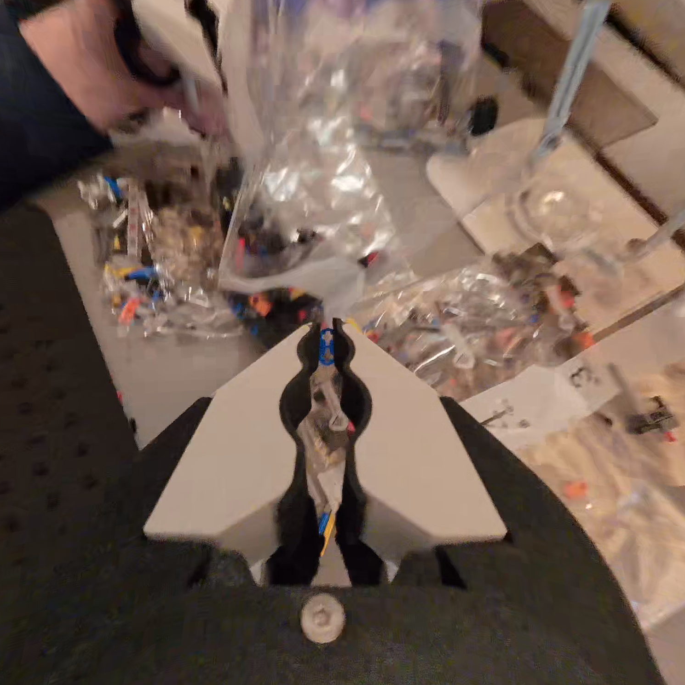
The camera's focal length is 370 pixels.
### How far back from the lens is the spot at x=350, y=9? (Unit: cm) No need to be exact.
From where the picture was taken, the spot at x=350, y=9 is about 26 centimeters away.

### Compute the norm of the vector from the spot at x=350, y=9 to the spot at x=538, y=140. (Unit: cm) No need to be exact.
Taking depth into account, the spot at x=350, y=9 and the spot at x=538, y=140 are 22 centimeters apart.

### quick q: the spot at x=538, y=140 farther from cam than the spot at x=603, y=69? Answer yes or no.
no

